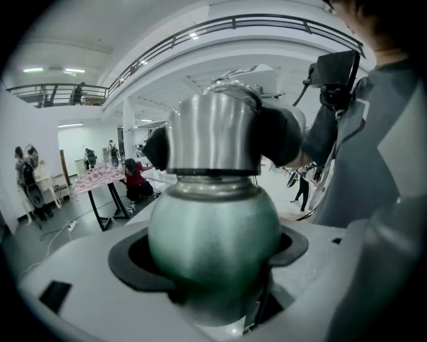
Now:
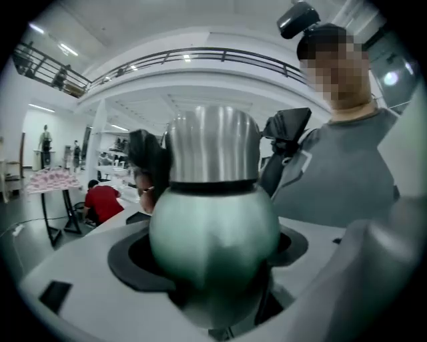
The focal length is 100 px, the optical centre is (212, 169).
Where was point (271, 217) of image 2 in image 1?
moved
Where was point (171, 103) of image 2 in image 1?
[191, 85]
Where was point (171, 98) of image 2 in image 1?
[191, 79]
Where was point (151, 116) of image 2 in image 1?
[174, 103]
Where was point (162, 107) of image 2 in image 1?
[183, 91]
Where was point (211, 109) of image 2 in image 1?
moved
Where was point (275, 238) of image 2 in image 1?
on the gripper
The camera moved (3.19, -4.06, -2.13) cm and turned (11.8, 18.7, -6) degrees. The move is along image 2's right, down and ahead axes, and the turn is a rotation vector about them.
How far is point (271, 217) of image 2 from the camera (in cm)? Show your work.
Same point in image 1: it moved, so can't triangulate
Depth ≈ 8.7 cm
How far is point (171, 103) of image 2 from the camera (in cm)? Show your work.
Same point in image 1: (191, 85)
Lens distortion: too large to triangulate
Depth ≈ 218.6 cm
